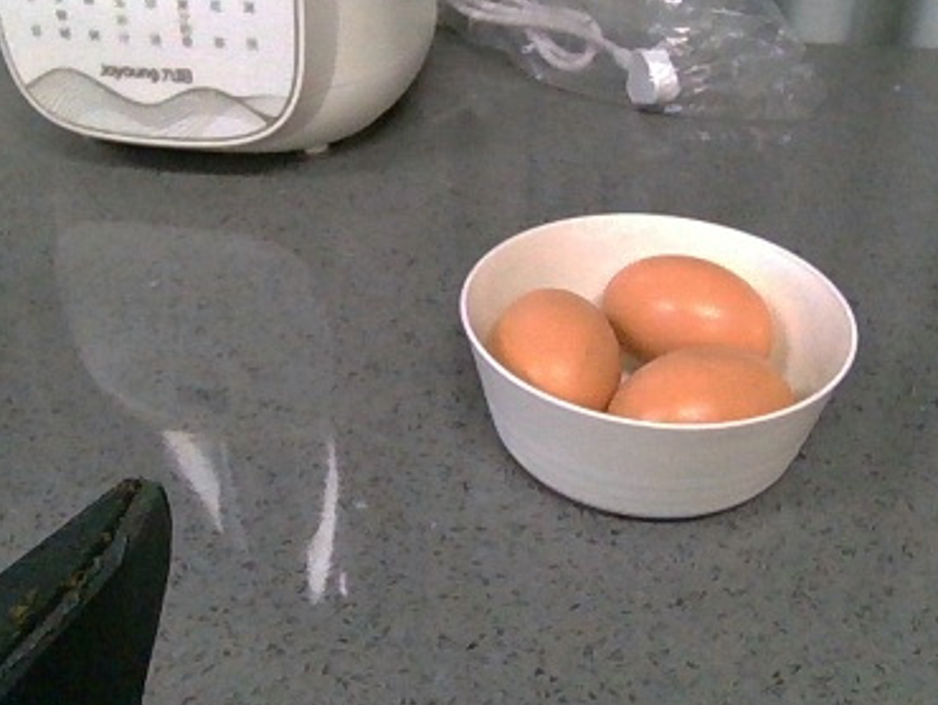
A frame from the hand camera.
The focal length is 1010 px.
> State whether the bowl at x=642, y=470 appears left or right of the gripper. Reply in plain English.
Relative to my fingers, the bowl at x=642, y=470 is on my right.
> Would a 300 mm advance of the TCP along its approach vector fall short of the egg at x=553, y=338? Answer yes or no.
no
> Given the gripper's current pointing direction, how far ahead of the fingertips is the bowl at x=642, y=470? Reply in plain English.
Along the gripper's pointing direction, the bowl at x=642, y=470 lies ahead of the fingertips by 136 mm.
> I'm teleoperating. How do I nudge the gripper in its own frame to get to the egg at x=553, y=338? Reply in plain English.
The hand-frame displacement from the fingertips to the egg at x=553, y=338 is 14 mm to the right, 97 mm down and 178 mm forward.
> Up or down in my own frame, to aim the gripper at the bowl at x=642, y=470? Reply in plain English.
To aim directly at the bowl at x=642, y=470, the end effector must shift, in its own frame, down.
